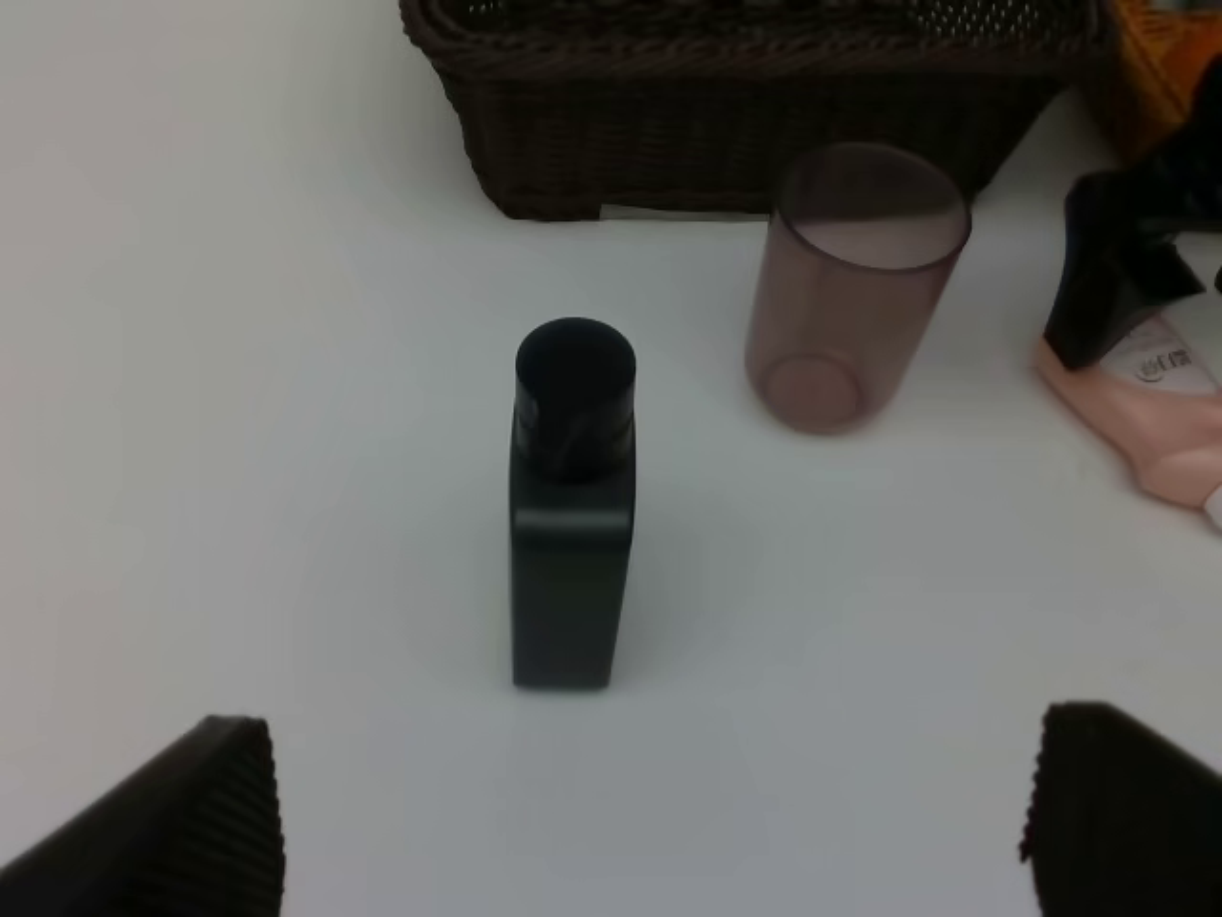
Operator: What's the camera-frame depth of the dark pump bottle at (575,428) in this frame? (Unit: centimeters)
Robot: 27.9 centimetres, roughly.
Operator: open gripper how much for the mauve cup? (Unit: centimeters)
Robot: I'd say 6.4 centimetres.
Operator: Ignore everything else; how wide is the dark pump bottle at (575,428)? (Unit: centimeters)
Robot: Probably around 3.2 centimetres.
